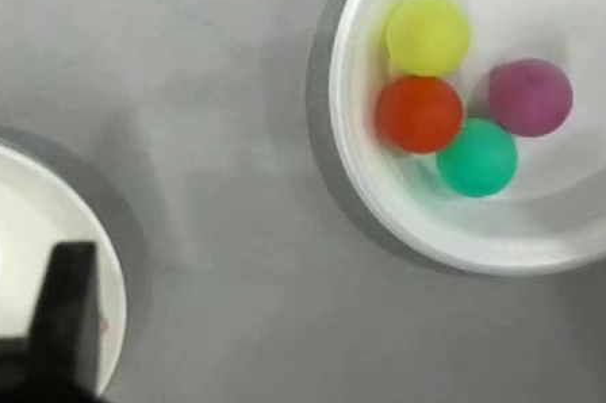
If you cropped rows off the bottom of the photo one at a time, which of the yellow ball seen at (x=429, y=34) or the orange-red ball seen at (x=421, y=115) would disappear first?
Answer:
the orange-red ball
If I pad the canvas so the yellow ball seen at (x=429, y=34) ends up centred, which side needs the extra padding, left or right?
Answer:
right
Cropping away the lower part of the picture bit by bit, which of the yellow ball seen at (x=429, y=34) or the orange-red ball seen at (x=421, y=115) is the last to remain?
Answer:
the yellow ball
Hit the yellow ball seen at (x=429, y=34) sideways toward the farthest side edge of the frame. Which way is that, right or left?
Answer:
left
